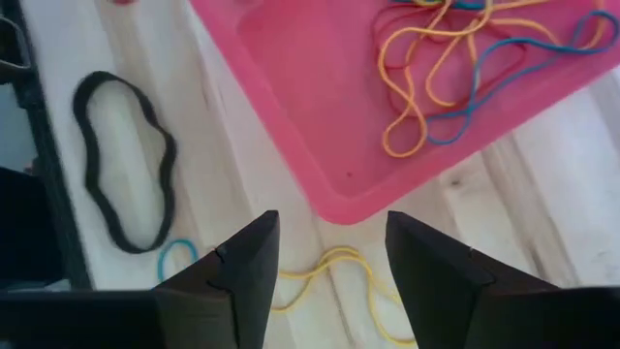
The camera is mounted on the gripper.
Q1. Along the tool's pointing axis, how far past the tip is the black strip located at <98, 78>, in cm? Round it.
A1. approximately 16 cm

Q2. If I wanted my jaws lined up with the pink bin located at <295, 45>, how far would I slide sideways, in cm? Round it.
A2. left by 2 cm

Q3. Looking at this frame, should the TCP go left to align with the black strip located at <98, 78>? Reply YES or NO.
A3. YES

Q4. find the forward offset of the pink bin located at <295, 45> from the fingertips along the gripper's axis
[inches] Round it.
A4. approximately 6 in

